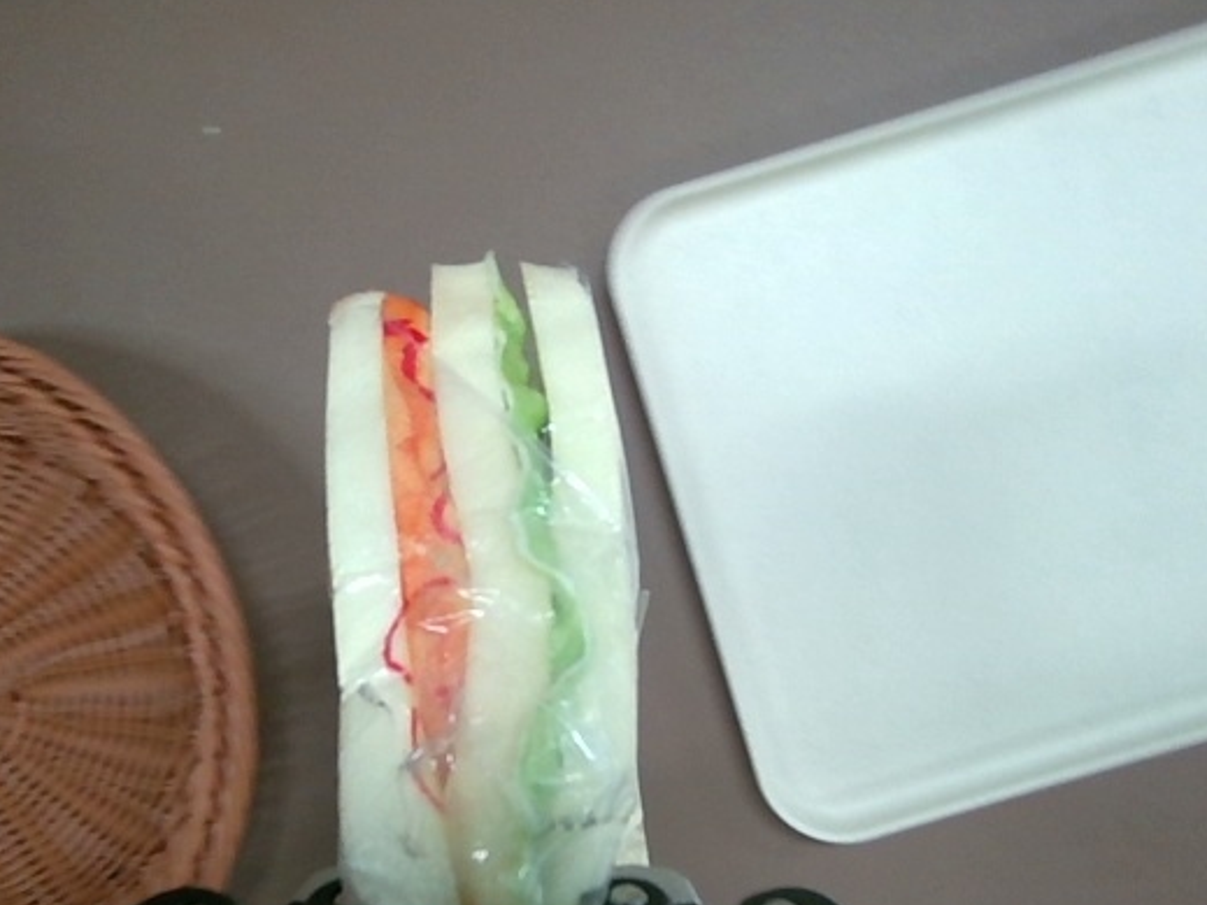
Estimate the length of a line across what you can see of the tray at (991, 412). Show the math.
Physical span ≈ 27.2 cm
Edge pixels: (952, 104), (1148, 756)
Span in pixels = √((1148 − 952)² + (756 − 104)²) = 681 px
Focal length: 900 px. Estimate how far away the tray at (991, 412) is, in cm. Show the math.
Distance = focal length × physical span / span in pixels = 900 × 27.2 / 681 = 35.9 cm
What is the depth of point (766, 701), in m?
0.360
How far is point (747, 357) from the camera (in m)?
0.359
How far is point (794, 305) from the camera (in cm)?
35.9
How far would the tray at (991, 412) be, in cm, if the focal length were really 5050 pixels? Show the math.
Distance = focal length × physical span / span in pixels = 5050 × 27.2 / 681 = 201.7 cm
